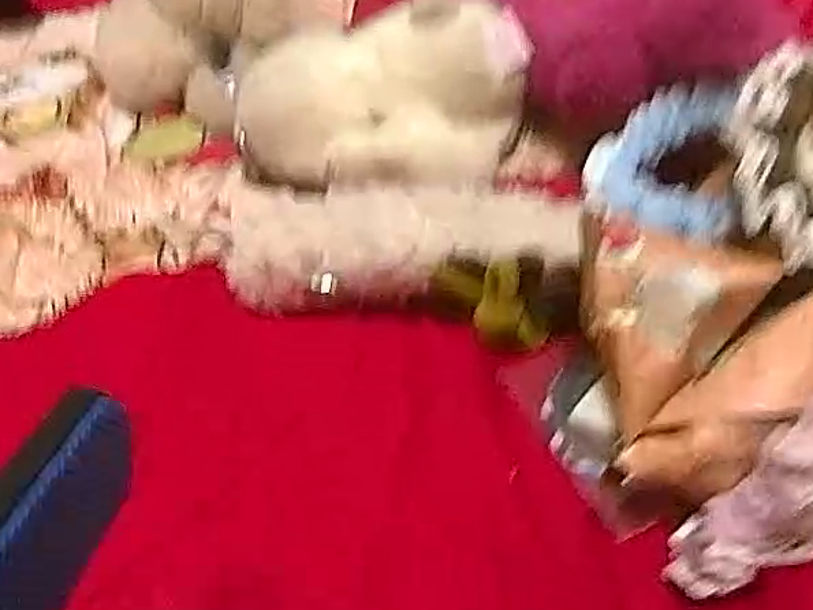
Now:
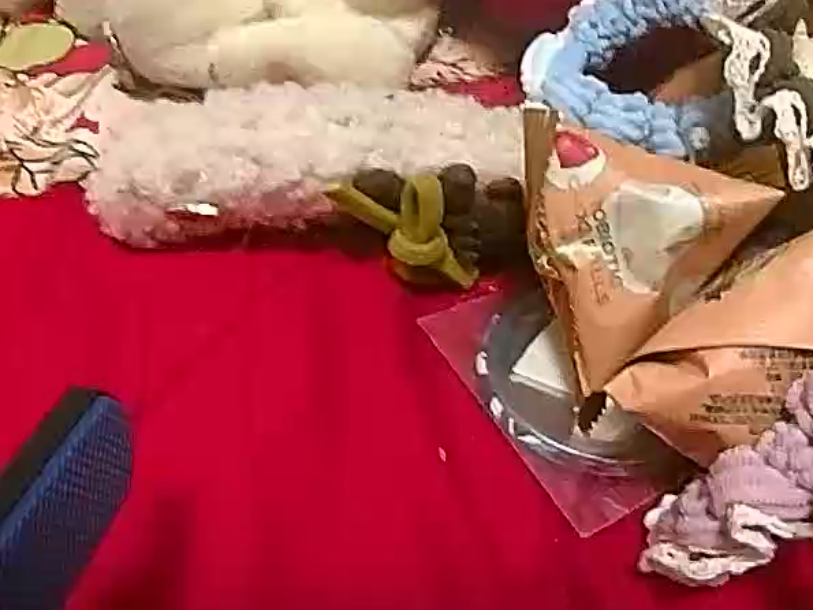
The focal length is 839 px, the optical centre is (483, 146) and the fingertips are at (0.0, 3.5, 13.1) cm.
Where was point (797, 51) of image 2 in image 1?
[801, 153]
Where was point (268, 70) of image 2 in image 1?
[376, 169]
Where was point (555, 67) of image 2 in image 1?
[612, 168]
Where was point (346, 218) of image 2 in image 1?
[439, 293]
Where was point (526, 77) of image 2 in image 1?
[587, 177]
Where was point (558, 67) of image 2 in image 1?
[614, 167]
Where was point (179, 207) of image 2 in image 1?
[305, 283]
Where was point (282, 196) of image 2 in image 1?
[389, 275]
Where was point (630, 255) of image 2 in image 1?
[659, 323]
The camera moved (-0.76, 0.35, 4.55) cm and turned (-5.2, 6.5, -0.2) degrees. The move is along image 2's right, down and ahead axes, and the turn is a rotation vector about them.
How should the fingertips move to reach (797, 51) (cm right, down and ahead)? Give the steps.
In image 1: (801, 153)
Lens distortion: noticeable, but triangulation still works here
Without the rotation = (801, 153) rotated by (5.2, -6.5, 0.2) degrees = (697, 79)
Shift in x = 697 - 797 = -100 px
Pixels from centre = 697 - 483 = 214 px
Depth = (focal length * move right - pixels from centre * move ahead) / shift = (839 * (-0.76) - 214 * 4.55) / (-100) = (-637.64 - 973.7) / (-100) = -1611.34 / (-100) = 16.1 cm
Right of the camera: about 6.4 cm
Down from the camera: about -1.9 cm
From the fingertips = (right, down, depth) - fingertips = (6.4, -1.9, 16.1) - (0.0, 3.5, 13.1) = (6.4, -5.4, 3.0) cm
Between the fingers? no
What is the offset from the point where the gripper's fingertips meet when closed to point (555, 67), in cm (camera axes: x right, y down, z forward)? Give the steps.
In image 1: (612, 168)
Lens distortion: small
Without the rotation = (612, 168) rotated by (5.2, -6.5, 0.2) degrees = (516, 92)
Shift in x = 516 - 555 = -39 px
Pixels from centre = 516 - 483 = 33 px
Depth = (focal length * move right - pixels from centre * move ahead) / shift = (839 * (-0.76) - 33 * 4.55) / (-39) = (-637.64 - 150.15) / (-39) = -787.79 / (-39) = 20.2 cm
Right of the camera = (x - centre x) * depth / focal length = (555 - 483) * 20.2 / 839 = 1.7 cm
Down from the camera = (y - centre y) * depth / focal length = (67 - 146) * 20.2 / 839 = -1.9 cm
From the fingertips = (right, down, depth) - fingertips = (1.7, -1.9, 20.2) - (0.0, 3.5, 13.1) = (1.7, -5.4, 7.1) cm
Between the fingers? no
